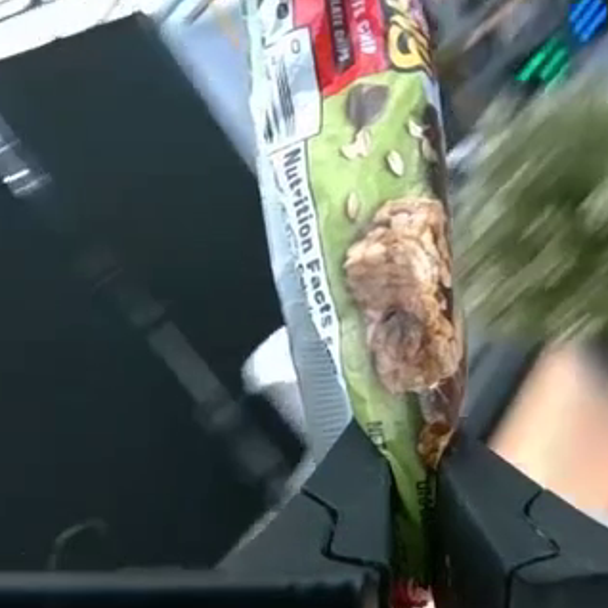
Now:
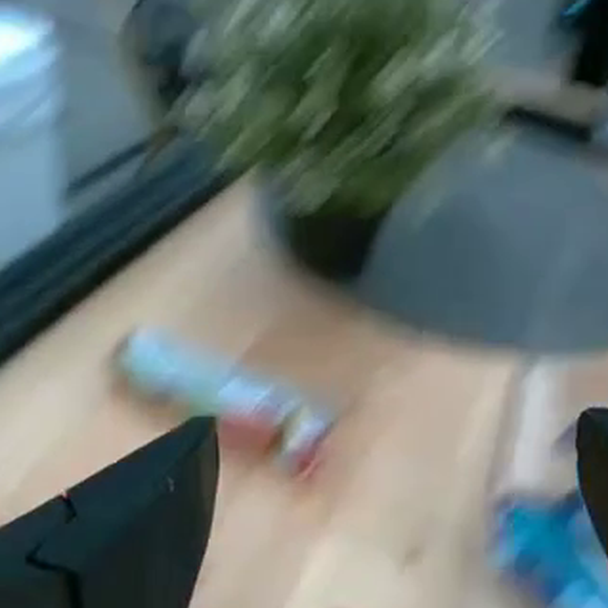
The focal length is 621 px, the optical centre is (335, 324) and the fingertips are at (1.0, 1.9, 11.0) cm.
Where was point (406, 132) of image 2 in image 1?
out of view
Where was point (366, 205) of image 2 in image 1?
out of view
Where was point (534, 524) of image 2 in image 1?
out of view
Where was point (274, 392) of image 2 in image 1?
out of view
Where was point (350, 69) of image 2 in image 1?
[568, 212]
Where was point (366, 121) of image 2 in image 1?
[604, 241]
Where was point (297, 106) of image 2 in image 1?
[529, 266]
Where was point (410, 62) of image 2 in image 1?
out of view
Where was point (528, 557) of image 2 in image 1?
out of view
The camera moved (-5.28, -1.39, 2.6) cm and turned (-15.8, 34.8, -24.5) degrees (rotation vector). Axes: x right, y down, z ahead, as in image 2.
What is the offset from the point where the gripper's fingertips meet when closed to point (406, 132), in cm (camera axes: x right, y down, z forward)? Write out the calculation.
Match in image 1: out of view, so can't triangulate
Depth ~ 33.8 cm
Right of the camera = (x - centre x) * depth / focal length = (406 - 335) * 33.8 / 621 = 3.9 cm
Down from the camera = (y - centre y) * depth / focal length = (132 - 324) * 33.8 / 621 = -10.5 cm
Offset = (right, down, depth) - fingertips = (3.9, -10.5, 33.8) - (1.0, 1.9, 11.0) = (2.9, -12.4, 22.8) cm
Would the fingertips close on that exact spot? no
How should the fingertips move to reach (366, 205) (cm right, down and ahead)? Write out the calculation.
Match in image 1: out of view, so can't triangulate
Depth ~ 34.8 cm
Right of the camera = (x - centre x) * depth / focal length = (366 - 335) * 34.8 / 621 = 1.7 cm
Down from the camera = (y - centre y) * depth / focal length = (205 - 324) * 34.8 / 621 = -6.7 cm
Offset = (right, down, depth) - fingertips = (1.7, -6.7, 34.8) - (1.0, 1.9, 11.0) = (0.7, -8.6, 23.8) cm
Would the fingertips close on that exact spot? no
